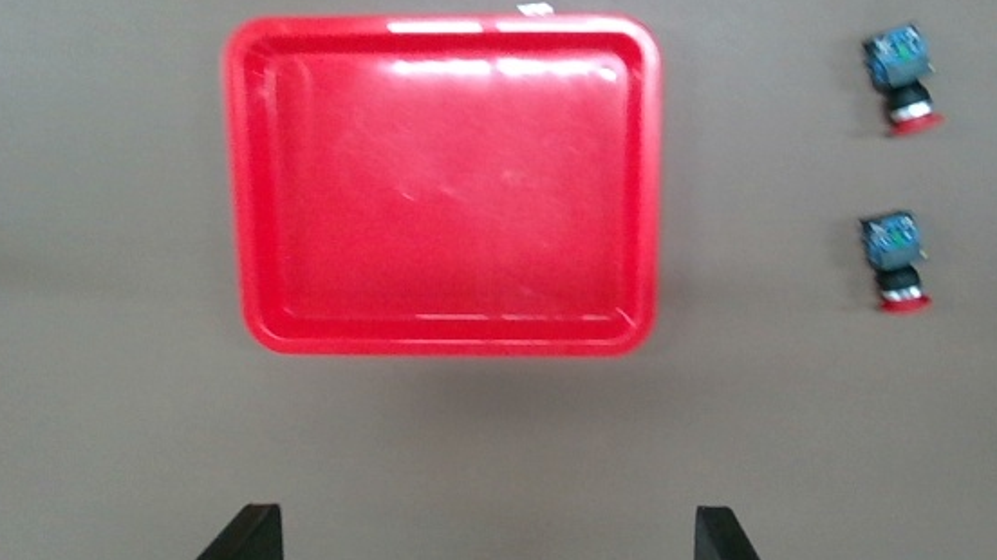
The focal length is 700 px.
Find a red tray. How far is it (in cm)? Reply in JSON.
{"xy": [447, 176], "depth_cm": 56.8}
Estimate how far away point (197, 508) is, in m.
0.63
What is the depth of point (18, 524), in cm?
63.8
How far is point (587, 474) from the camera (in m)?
0.61
